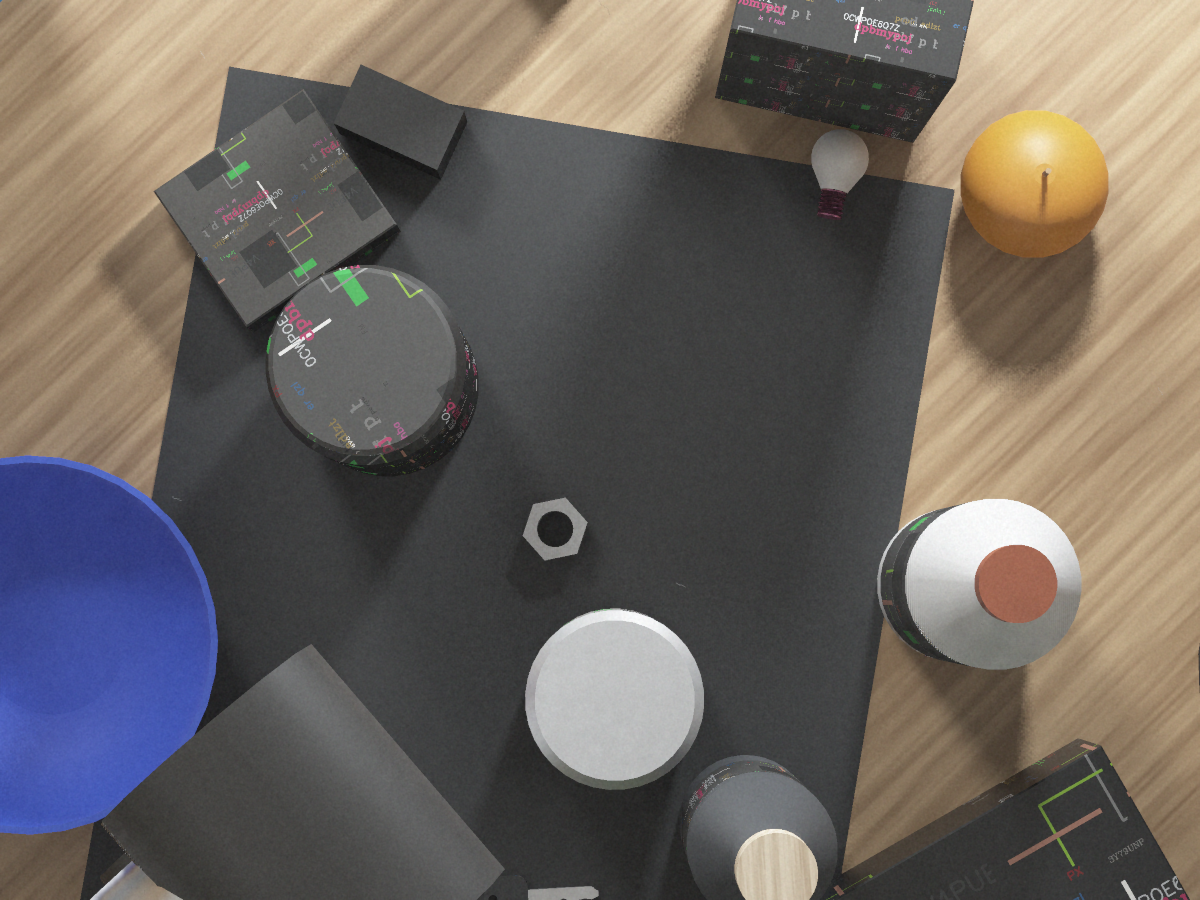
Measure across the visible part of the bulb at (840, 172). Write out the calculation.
Real span ≈ 4.0 cm
Edges: (840, 129), (840, 219)
Span in the image = 219 - 129 = 90 px
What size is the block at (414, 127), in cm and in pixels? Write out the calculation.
Real span ≈ 5.4 cm
Edges: (345, 97), (455, 146)
Span in the image = sqrt((455 - 345)^2 + (146 - 97)^2) = 120 px
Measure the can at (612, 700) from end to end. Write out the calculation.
Real span ≈ 7.4 cm
Edges: (558, 769), (670, 630)
Span in the image = sqrt((670 - 558)^2 + (769 - 630)^2) = 179 px
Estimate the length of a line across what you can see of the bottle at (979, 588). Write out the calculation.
Real span ≈ 6.6 cm
Edges: (979, 501), (979, 667)
Span in the image = 667 - 501 = 166 px
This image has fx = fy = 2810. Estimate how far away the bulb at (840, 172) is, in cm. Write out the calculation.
Distance from the camera = focal length * real span / span in the image = 2810 * 4.0 / 90 = 124.9 cm
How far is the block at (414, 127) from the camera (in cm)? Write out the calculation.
Distance from the camera = focal length * real span / span in the image = 2810 * 5.4 / 120 = 126.5 cm
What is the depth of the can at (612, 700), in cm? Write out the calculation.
Distance from the camera = focal length * real span / span in the image = 2810 * 7.4 / 179 = 116.2 cm
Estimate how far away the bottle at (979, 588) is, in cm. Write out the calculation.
Distance from the camera = focal length * real span / span in the image = 2810 * 6.6 / 166 = 111.7 cm
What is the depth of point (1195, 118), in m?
1.28
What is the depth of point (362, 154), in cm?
128.1
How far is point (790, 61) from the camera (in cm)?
116.1
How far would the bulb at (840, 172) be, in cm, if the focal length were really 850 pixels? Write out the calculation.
Distance from the camera = focal length * real span / span in the image = 850 * 4.0 / 90 = 37.8 cm
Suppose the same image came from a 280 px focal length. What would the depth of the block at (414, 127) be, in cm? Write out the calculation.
Distance from the camera = focal length * real span / span in the image = 280 * 5.4 / 120 = 12.6 cm
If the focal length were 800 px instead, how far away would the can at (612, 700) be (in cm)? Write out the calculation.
Distance from the camera = focal length * real span / span in the image = 800 * 7.4 / 179 = 33.1 cm
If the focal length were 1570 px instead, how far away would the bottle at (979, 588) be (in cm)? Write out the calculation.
Distance from the camera = focal length * real span / span in the image = 1570 * 6.6 / 166 = 62.4 cm
